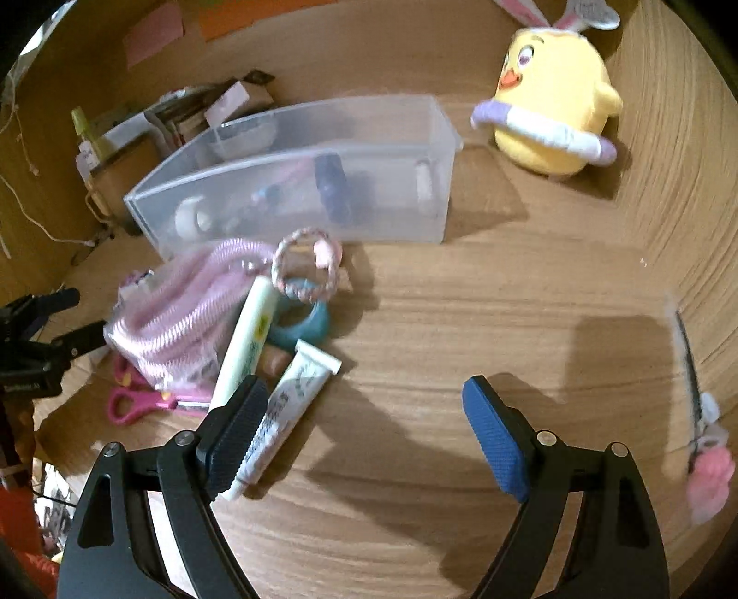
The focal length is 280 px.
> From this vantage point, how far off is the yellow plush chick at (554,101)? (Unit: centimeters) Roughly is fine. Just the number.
16
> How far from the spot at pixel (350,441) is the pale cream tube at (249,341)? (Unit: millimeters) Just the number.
65
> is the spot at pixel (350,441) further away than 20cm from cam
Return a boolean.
False
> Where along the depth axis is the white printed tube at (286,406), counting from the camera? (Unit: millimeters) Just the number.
119
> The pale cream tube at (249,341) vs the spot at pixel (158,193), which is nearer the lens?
pale cream tube at (249,341)
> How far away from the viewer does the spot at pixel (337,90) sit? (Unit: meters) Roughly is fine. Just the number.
0.31
